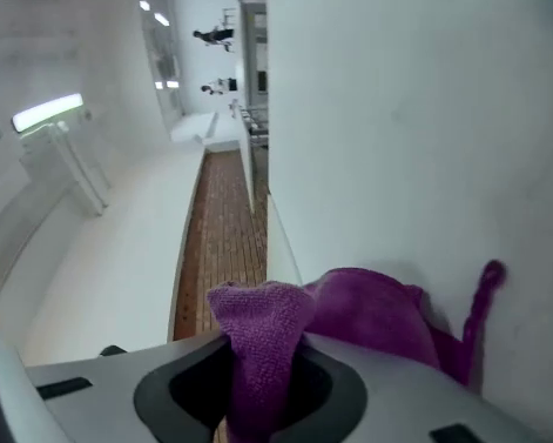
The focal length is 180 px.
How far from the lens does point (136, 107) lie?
240.4cm

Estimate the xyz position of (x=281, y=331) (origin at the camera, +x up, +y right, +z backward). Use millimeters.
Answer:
(-49, 3, -70)

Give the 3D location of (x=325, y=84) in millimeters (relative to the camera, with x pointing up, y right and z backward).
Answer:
(158, 60, -179)

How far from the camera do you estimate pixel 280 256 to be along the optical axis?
0.489 metres

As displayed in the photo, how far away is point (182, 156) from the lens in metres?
2.879

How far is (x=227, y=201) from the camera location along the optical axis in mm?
2099

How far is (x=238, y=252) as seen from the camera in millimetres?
1539

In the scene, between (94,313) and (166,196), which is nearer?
(94,313)

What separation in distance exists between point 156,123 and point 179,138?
34.33 inches

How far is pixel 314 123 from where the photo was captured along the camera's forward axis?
0.748ft

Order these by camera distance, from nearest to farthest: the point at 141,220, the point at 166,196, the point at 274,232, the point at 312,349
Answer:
the point at 312,349
the point at 274,232
the point at 141,220
the point at 166,196

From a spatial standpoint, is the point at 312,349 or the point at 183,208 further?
the point at 183,208

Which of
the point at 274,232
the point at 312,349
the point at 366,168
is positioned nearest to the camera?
the point at 312,349

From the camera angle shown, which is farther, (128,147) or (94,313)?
(128,147)

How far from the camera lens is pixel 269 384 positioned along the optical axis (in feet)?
0.198

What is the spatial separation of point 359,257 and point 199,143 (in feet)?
12.956

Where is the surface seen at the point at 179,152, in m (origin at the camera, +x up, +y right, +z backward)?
(1.391, -1.841, -3.046)

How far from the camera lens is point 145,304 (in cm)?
98.1

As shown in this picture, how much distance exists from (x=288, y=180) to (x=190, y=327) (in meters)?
1.213

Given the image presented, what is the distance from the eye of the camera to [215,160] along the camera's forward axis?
3040 mm

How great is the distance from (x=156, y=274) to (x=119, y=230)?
2.987 feet

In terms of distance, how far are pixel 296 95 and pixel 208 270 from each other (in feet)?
4.618

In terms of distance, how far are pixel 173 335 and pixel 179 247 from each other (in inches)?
29.33
